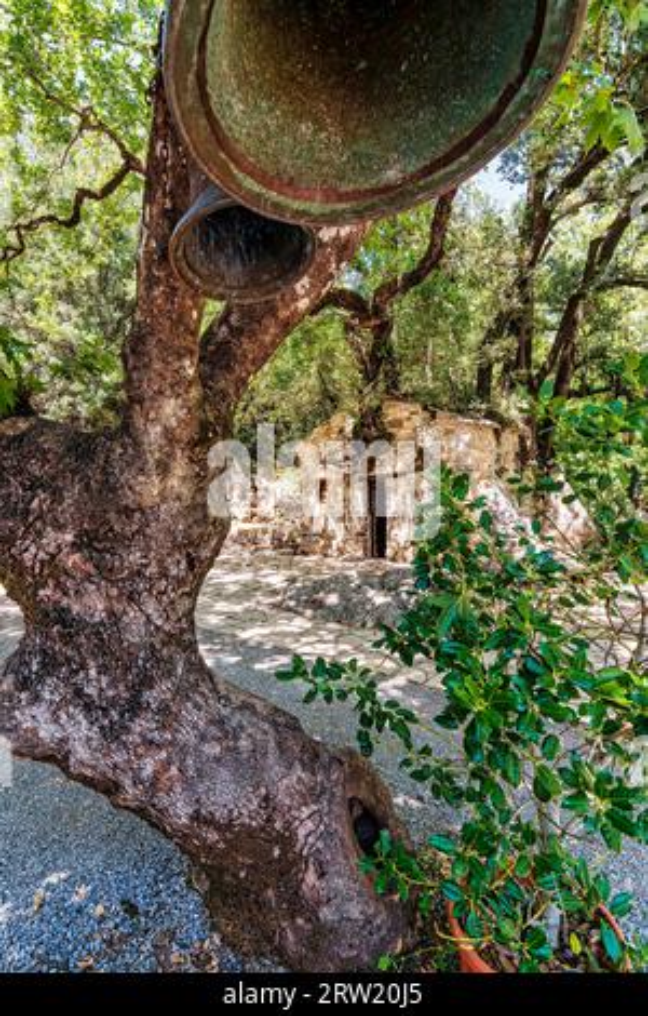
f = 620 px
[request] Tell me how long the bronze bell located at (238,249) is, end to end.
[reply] Looks like 1.1 ft.
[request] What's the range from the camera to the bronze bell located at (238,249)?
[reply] About 5.0 ft.
